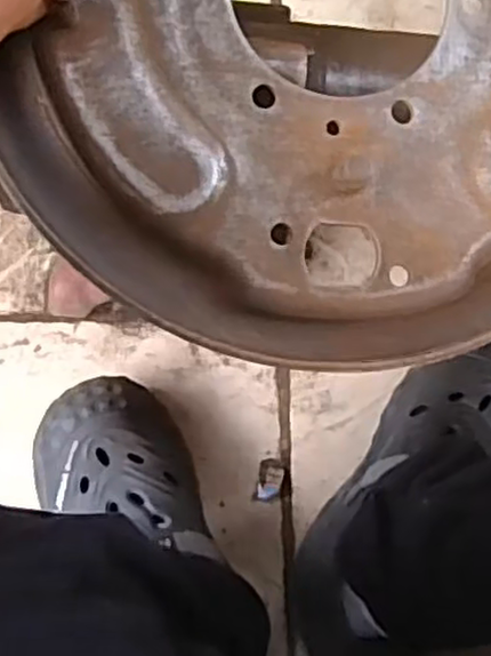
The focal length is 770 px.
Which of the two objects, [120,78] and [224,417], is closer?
[120,78]

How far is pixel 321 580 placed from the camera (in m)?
0.62

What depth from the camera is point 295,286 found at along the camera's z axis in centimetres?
30.4

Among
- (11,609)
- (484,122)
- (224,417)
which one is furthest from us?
(224,417)

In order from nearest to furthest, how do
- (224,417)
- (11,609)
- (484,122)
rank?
(11,609), (484,122), (224,417)

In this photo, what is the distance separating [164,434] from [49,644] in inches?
13.19

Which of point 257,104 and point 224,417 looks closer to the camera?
point 257,104

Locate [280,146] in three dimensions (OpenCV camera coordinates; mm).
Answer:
(14, -72, 302)

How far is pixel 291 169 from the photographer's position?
0.993ft

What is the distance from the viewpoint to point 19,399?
0.64m

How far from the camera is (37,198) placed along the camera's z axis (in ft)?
0.97

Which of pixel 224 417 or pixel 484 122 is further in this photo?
pixel 224 417

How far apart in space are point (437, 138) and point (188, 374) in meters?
0.39

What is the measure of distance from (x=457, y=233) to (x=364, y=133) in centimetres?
5.6

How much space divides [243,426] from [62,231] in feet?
1.27

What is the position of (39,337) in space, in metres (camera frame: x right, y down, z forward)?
(-0.172, 0.006, 0.651)

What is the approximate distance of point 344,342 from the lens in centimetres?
32.2

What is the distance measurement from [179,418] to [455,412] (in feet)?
0.74

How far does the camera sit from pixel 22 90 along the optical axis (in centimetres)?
29.6

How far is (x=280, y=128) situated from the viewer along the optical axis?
0.993ft

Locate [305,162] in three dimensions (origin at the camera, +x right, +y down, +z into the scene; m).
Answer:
(0.024, -0.066, 0.304)

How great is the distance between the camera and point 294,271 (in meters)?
0.30

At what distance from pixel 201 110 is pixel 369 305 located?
0.334 ft
